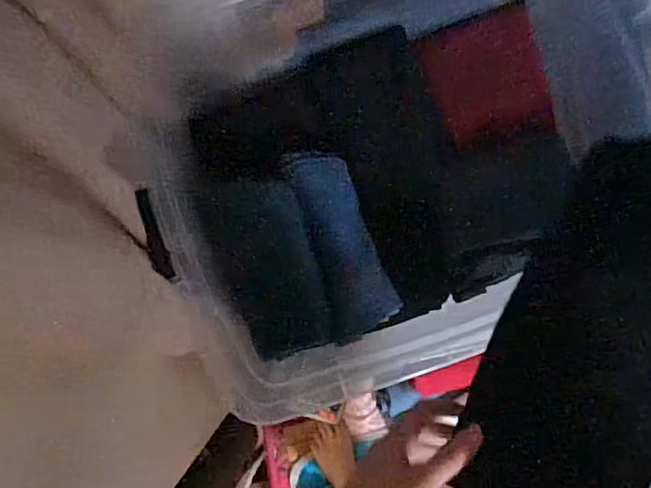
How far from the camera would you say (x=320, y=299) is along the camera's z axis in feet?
2.824

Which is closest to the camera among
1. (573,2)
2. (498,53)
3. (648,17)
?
(648,17)

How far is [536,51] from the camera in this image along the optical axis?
87.5 centimetres

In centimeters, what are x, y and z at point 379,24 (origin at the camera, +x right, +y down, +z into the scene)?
(8.9, -35.7, 90.1)

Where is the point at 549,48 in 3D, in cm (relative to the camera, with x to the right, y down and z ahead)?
(35.1, -30.6, 86.3)

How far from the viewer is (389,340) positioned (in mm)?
881

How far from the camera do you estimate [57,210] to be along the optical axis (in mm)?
484

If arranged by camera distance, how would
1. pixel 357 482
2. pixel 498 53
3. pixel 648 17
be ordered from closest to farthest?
pixel 357 482
pixel 648 17
pixel 498 53

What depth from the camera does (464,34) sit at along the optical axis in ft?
2.944

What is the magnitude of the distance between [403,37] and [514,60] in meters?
0.183

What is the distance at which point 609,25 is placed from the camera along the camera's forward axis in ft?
2.537

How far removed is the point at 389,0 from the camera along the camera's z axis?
0.885m

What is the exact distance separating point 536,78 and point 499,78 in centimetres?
5.7

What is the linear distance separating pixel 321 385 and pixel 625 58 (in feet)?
2.098

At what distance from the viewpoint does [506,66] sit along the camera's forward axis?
89.7 cm

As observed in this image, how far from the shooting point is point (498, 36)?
88.8cm

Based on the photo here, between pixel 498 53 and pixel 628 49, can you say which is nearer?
pixel 628 49

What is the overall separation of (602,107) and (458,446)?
643 mm

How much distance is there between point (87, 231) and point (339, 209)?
423mm

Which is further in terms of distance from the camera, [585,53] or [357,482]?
[585,53]

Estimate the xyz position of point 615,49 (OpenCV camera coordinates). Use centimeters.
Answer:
(41.0, -27.4, 77.3)

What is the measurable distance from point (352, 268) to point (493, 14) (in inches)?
18.22

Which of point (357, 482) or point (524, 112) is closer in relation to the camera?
point (357, 482)
